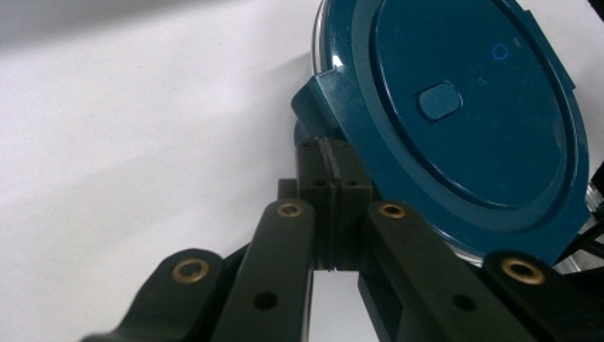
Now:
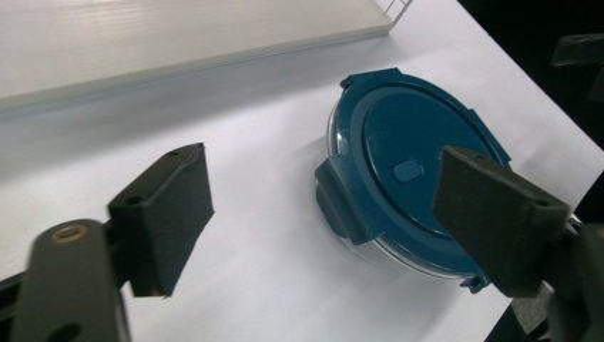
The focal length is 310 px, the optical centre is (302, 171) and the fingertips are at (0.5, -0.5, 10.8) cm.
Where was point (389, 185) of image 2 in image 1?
[411, 124]
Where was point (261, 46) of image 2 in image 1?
out of view
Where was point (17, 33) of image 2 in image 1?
out of view
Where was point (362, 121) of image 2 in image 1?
[371, 18]
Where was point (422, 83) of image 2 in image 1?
out of view
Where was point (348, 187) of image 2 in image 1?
[345, 125]
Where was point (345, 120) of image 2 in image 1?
[343, 15]
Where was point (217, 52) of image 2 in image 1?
out of view
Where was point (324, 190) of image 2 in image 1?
[304, 128]
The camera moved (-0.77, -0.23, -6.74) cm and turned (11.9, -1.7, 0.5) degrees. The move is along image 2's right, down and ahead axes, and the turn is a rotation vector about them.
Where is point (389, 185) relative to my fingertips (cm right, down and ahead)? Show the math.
Match in image 1: (411, 124)
Lens distortion: small
Without the rotation = (411, 124) rotated by (-11.9, 1.7, -0.5) degrees = (420, 188)
Shift in x = 420 − 389 = 31 px
Pixels from centre = 420 − 302 = 118 px
Depth = (focal length × move right − pixels from centre × move ahead) ÷ shift = (310 × (-0.77) − 118 × (-6.74)) ÷ 31 = (-238.7 − (-795.32)) ÷ 31 = 556.62 ÷ 31 = 18.0 cm
Right of the camera = (x − centre x) × depth ÷ focal length = (389 − 302) × 18.0 ÷ 310 = 5.1 cm
Down from the camera = (y − centre y) × depth ÷ focal length = (185 − 171) × 18.0 ÷ 310 = 0.8 cm
From the fingertips = (right, down, depth) − fingertips = (5.1, 0.8, 18.0) − (0.5, -0.5, 10.8) = (4.6, 1.3, 7.2) cm
Is that point where the fingertips would close? no
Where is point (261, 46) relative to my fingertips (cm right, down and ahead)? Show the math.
Match in image 1: out of view, so can't triangulate
Depth by eye ≈ 27.1 cm
Right of the camera = (x − centre x) × depth ÷ focal length = (261 − 302) × 27.1 ÷ 310 = -3.6 cm
Down from the camera = (y − centre y) × depth ÷ focal length = (46 − 171) × 27.1 ÷ 310 = -10.9 cm
From the fingertips = (right, down, depth) − fingertips = (-3.6, -10.9, 27.1) − (0.5, -0.5, 10.8) = (-4.1, -10.4, 16.3) cm
Is that point where the fingertips would close? no
